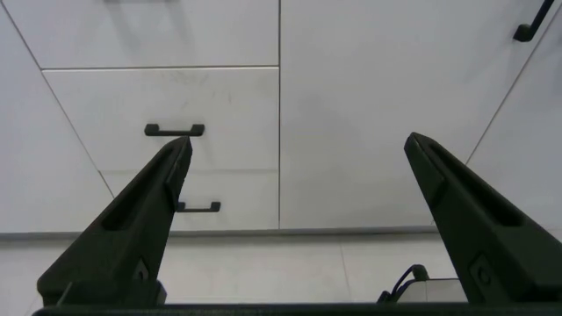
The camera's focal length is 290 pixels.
[request] So how far away from us is the spot at pixel (68, 221) in this picture? Tell me briefly.
[reply] Depth: 68.6 centimeters.
[request] From this vantage point, how far off is the spot at pixel (490, 58)? Tell me briefly.
[reply] Estimated at 45.3 centimeters.
[request] Depth order question: does the spot at pixel (326, 218) come after the spot at pixel (327, 101) going away from the camera?
[reply] yes
[request] Camera distance of the spot at pixel (30, 185)? Tell me briefly.
[reply] 61.2 centimeters, roughly.
[request] Distance of the spot at pixel (463, 197) from the lens? Answer in a sentence.
[reply] That's 9.4 centimeters.
[request] What's the distance from my viewpoint to the spot at pixel (452, 175)? Tell me briefly.
[reply] 10.4 centimeters or so.
